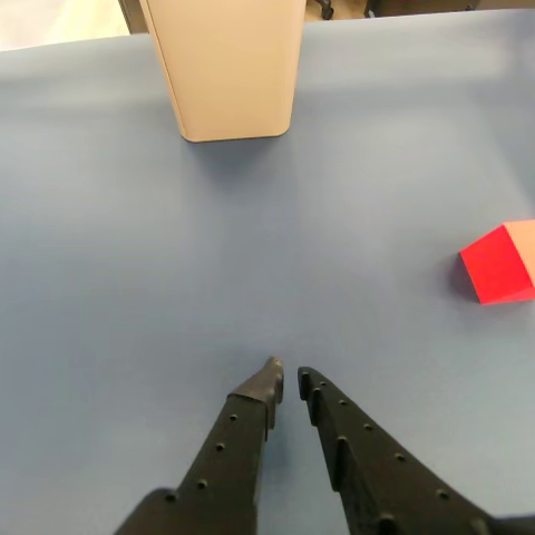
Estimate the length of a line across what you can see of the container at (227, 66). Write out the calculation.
True size: about 7.2 cm
Edges: (164, 71), (297, 71)
Apparent size = 297 - 164 = 133 px
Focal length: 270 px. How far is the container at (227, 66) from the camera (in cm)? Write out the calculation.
Distance from the camera = focal length * true size / apparent size = 270 * 7.2 / 133 = 14.6 cm
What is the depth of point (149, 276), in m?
0.155
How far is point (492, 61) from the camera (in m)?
0.199
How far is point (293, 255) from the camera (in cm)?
15.7
